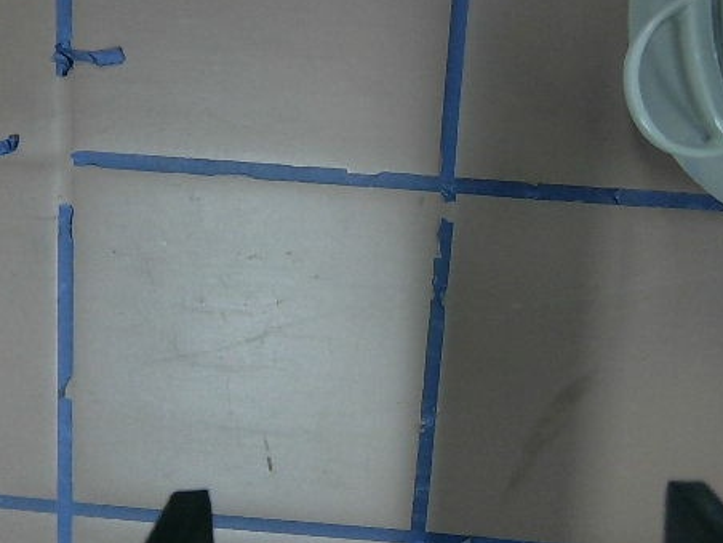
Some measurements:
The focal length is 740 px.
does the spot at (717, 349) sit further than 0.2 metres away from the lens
Yes

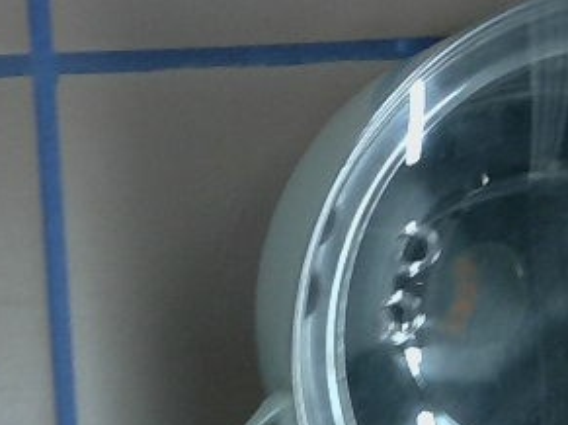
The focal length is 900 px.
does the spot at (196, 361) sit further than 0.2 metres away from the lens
Yes

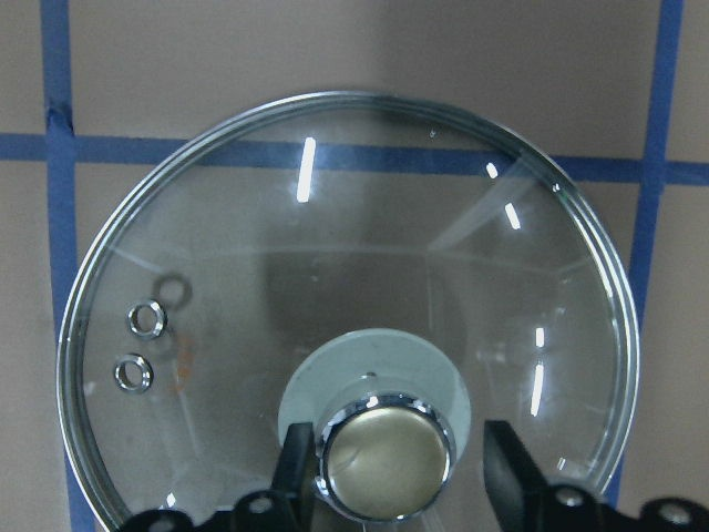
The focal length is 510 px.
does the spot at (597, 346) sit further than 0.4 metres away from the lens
No

